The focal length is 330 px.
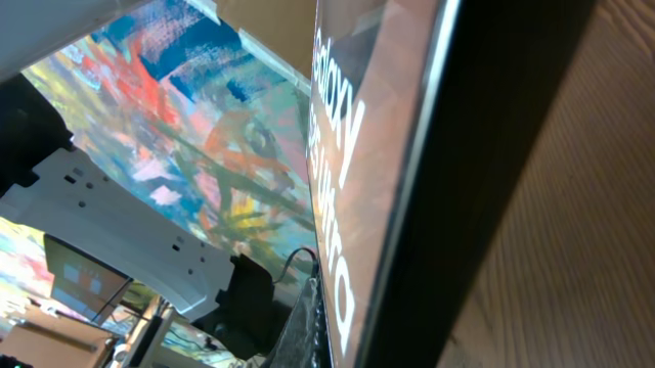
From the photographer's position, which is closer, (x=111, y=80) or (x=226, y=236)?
(x=111, y=80)

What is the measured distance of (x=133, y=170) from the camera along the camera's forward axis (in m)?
1.229

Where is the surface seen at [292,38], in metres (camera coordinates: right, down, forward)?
(-0.071, -0.318, 0.730)

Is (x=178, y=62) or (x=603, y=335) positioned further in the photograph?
(x=178, y=62)

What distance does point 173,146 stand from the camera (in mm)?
1091

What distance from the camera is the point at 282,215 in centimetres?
122.1

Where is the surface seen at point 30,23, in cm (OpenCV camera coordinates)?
(-15.5, -8.4, 17.3)

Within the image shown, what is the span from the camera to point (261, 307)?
366 millimetres

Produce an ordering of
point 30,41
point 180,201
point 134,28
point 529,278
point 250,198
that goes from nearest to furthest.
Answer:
point 30,41
point 529,278
point 134,28
point 250,198
point 180,201

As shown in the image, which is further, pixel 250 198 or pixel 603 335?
pixel 250 198

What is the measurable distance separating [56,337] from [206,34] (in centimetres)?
406.2

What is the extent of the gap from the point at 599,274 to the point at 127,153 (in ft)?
4.274

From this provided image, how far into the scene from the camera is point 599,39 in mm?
334

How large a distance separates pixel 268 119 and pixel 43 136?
66.3cm

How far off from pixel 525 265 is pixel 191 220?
1336 millimetres

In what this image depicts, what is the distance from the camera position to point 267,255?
57.25 inches

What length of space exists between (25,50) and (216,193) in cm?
106.4

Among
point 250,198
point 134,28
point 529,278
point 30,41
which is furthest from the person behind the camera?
point 250,198

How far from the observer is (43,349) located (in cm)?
327.7

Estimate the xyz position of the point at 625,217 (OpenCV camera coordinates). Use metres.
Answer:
(0.210, 0.024, 0.229)

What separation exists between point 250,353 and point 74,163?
25.8cm

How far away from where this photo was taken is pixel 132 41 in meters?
0.839

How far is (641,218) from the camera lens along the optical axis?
22.1cm
